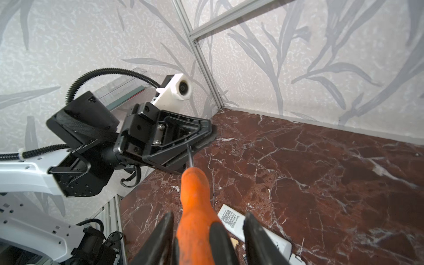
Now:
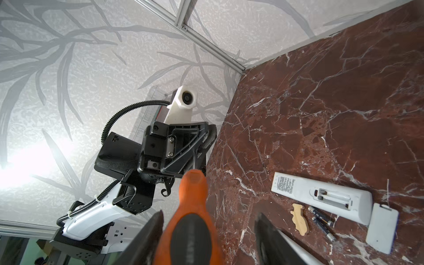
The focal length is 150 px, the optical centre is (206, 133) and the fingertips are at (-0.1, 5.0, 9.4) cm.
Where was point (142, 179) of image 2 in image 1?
[101, 158]
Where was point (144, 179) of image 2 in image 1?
[104, 158]
